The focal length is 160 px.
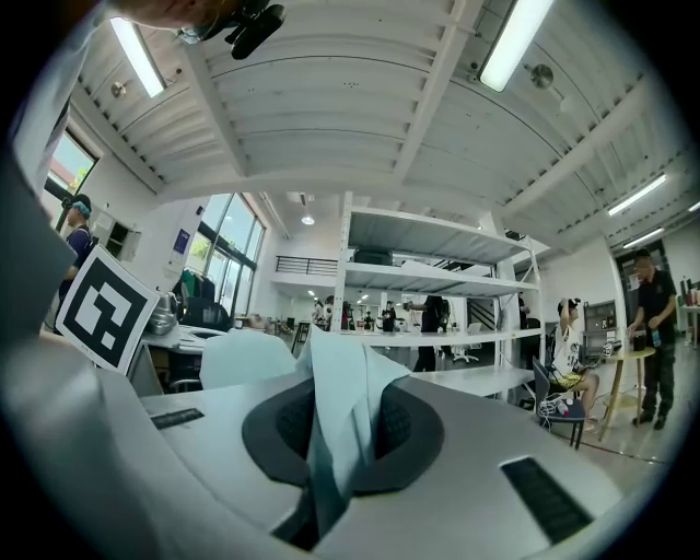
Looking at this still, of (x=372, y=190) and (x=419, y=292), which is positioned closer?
(x=419, y=292)

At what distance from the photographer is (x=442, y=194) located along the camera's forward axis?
189.1 centimetres

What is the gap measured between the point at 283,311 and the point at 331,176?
6047mm

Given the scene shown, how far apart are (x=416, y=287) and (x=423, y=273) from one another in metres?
0.494

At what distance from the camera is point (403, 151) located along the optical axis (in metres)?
1.450

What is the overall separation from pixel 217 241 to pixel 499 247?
224.15 inches

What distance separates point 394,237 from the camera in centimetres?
144.1

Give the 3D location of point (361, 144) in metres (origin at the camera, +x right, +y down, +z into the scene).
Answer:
(0.129, -1.463, 1.516)

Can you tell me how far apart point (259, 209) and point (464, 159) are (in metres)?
6.076

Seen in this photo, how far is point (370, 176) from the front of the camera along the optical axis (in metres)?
1.815

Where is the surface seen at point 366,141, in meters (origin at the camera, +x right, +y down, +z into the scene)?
(0.185, -1.468, 1.467)

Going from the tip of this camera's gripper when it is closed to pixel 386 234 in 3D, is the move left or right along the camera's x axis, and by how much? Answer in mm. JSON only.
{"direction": "right", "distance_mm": 328}

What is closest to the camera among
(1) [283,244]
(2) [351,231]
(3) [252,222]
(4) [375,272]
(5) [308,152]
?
(4) [375,272]

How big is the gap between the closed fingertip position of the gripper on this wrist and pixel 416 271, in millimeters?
981

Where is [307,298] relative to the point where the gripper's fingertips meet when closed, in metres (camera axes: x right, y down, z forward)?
(-1.763, 0.774, 6.730)

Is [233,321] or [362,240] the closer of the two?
[362,240]

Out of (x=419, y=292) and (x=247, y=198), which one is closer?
(x=419, y=292)

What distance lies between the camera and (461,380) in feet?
3.625

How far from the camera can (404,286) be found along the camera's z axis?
1.424 metres

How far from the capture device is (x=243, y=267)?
5167 mm

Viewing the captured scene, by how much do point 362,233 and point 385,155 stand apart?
108.8 centimetres

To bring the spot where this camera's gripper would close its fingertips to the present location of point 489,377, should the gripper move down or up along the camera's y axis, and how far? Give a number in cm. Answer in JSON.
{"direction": "down", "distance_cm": 82.2}

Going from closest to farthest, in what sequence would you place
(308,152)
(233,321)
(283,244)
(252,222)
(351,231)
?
1. (351,231)
2. (308,152)
3. (233,321)
4. (252,222)
5. (283,244)

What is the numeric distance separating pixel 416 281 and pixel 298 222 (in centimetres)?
656.3

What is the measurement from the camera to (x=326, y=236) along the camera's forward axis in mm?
6658

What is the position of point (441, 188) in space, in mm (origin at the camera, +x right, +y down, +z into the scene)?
(1243, -1222, 1914)

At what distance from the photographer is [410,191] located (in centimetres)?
182.5
